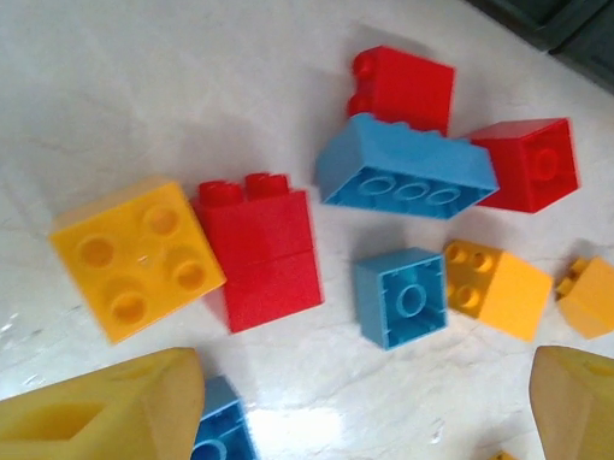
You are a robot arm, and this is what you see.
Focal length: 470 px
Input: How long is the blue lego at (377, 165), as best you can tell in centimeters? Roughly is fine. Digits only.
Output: 7
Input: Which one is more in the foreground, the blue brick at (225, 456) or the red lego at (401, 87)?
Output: blue brick
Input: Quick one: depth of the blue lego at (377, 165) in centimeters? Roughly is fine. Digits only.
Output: 16
